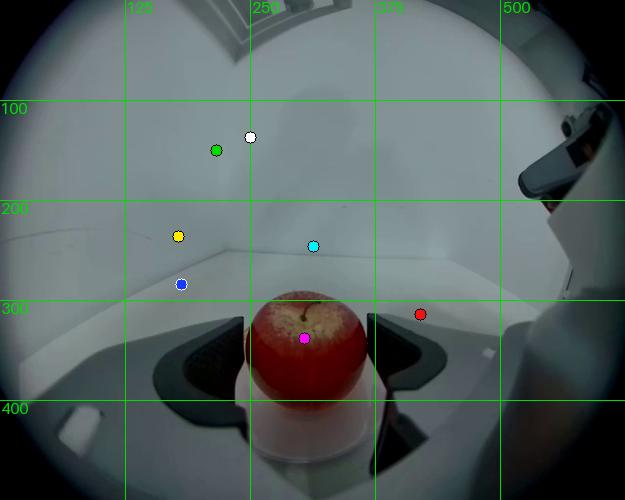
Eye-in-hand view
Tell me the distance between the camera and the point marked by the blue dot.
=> roughly 251 mm
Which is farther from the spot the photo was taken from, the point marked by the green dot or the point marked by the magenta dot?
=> the point marked by the green dot
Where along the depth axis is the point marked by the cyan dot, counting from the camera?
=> roughly 467 mm
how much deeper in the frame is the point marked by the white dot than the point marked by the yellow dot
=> roughly 100 mm
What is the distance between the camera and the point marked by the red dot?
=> roughly 199 mm
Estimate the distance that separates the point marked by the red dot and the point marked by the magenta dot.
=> roughly 239 mm
